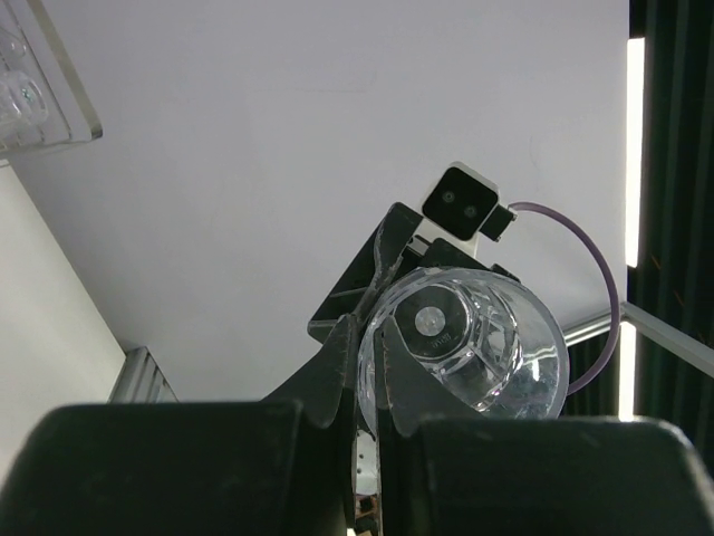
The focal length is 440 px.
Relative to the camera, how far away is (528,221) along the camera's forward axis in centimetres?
80.6

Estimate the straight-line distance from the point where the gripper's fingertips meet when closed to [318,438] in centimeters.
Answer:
10.5

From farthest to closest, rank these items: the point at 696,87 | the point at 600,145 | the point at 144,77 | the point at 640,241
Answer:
the point at 640,241 → the point at 696,87 → the point at 600,145 → the point at 144,77

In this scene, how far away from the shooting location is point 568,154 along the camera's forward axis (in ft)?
2.55

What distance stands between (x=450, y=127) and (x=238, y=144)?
0.33 metres

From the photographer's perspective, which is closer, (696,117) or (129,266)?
(129,266)

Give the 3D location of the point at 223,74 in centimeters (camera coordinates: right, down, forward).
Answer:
(-19.0, -26.5, 59.0)

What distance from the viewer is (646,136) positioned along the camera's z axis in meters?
2.18

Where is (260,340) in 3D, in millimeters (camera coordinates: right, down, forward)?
(-179, 124, 760)

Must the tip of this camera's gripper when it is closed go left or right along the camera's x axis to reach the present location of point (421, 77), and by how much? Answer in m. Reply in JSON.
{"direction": "right", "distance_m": 0.088}

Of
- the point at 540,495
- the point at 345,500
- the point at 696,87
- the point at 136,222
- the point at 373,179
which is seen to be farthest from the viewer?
the point at 696,87

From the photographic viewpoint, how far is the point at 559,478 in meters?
0.03

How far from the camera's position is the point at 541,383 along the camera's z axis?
0.15 metres

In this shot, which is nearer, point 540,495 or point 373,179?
point 540,495

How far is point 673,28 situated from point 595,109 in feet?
5.92

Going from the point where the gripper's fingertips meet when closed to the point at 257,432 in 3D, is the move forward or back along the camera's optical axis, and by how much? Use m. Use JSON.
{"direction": "back", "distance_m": 0.117}

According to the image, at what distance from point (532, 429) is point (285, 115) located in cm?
65.5

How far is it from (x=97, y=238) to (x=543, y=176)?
2.410ft

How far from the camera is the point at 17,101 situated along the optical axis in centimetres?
40.4

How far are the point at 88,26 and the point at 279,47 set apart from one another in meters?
0.23

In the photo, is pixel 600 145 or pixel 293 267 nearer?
pixel 293 267

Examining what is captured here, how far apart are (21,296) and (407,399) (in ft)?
1.74

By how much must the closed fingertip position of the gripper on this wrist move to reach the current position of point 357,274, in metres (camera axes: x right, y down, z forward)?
(-0.004, -0.016, 0.114)

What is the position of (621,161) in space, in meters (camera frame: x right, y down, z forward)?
(0.487, -0.202, 0.812)

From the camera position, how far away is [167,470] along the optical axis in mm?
31

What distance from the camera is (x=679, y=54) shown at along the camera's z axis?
77.36 inches

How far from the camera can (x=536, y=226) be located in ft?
2.67
